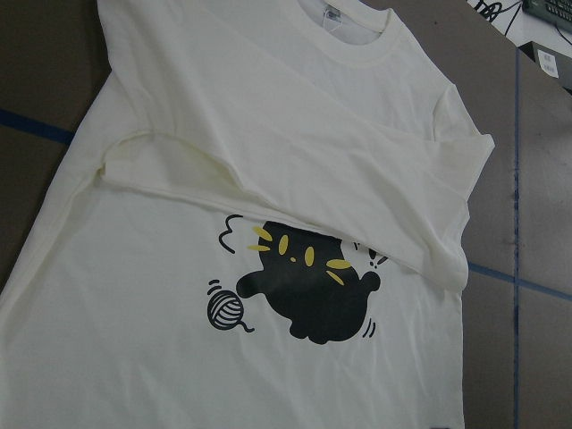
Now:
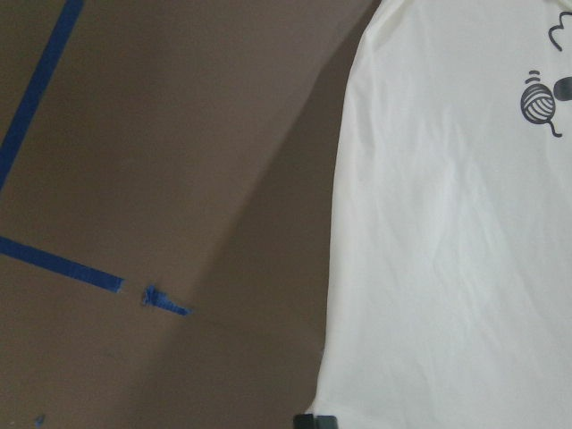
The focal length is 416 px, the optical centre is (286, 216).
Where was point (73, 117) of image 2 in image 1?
out of view
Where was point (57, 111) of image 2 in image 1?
out of view
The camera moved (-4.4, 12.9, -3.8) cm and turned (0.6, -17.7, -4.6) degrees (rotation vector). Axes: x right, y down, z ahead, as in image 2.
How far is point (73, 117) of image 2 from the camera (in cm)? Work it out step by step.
In image 1: out of view, so can't triangulate
Depth ≈ 26.9 cm
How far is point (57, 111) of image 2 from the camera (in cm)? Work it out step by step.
In image 1: out of view, so can't triangulate
Depth ≈ 26.8 cm
